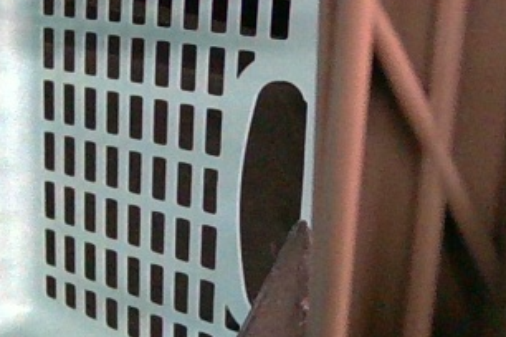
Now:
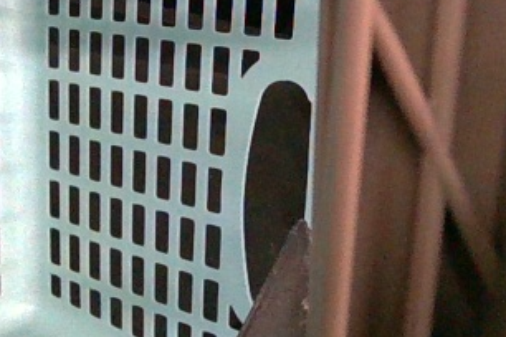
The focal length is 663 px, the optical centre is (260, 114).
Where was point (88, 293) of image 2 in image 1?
[83, 294]
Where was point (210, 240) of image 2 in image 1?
[206, 241]
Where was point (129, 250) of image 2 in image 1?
[125, 251]
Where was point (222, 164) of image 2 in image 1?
[218, 164]
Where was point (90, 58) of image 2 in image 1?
[85, 59]
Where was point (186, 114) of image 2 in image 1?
[181, 115]
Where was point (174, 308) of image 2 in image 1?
[170, 308]
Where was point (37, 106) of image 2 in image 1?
[32, 107]
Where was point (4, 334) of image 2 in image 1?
out of view
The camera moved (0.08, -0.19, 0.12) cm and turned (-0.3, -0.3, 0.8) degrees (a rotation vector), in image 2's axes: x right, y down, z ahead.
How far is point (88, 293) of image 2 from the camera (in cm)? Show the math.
In image 1: (83, 294)
Lens distortion: small
Corrected for the turn = (83, 294) rotated by (0.3, 0.3, -0.8) degrees = (89, 292)
Parallax in x = 89 - 88 = 1 px, too small to triangulate
Estimated depth ≈ 35.8 cm
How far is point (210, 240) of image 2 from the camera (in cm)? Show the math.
In image 1: (206, 241)
Lens distortion: small
Corrected for the turn = (206, 241) rotated by (0.3, 0.3, -0.8) degrees = (211, 238)
Parallax in y = 238 - 240 = -2 px, too small to triangulate
Estimated depth ≈ 30.7 cm
